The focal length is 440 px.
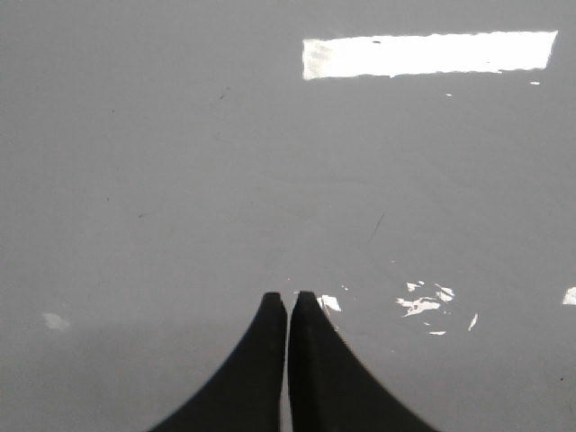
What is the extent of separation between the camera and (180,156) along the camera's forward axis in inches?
8.45

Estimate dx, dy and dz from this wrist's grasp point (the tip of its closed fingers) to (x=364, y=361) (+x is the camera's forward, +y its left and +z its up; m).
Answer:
(0.074, -0.033, -0.036)

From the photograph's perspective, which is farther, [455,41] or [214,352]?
[455,41]

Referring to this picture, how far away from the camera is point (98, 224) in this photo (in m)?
0.204

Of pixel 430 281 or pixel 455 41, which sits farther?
pixel 455 41

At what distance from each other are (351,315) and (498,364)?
2.54 inches

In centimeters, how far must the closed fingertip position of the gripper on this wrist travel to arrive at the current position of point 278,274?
8.3

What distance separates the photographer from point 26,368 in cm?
18.3

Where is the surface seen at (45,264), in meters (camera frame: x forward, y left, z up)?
(0.198, 0.108, -0.029)

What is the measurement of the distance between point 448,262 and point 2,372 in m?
0.195

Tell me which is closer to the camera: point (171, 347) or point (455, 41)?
point (171, 347)

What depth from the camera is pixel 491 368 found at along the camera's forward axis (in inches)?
7.49

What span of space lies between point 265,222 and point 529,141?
137 mm

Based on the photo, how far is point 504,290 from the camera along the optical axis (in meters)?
0.200

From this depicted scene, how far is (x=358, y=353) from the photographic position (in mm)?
191

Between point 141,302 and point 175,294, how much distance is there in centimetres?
1.5

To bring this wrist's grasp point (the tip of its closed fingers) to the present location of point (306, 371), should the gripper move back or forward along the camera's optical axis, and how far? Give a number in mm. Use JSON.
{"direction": "back", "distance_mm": 37}

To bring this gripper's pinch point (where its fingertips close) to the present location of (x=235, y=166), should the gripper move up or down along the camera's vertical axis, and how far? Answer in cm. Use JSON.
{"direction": "up", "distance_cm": 4.8}

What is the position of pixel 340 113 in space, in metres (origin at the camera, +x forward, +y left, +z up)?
(0.223, -0.026, 0.042)

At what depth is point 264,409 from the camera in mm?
66

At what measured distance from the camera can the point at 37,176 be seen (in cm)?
21.1

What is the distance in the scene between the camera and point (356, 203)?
21.0 centimetres

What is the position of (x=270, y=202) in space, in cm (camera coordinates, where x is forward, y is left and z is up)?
(20.9, 0.9, -0.2)

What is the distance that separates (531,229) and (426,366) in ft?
0.267

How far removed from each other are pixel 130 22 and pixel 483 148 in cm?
19.1
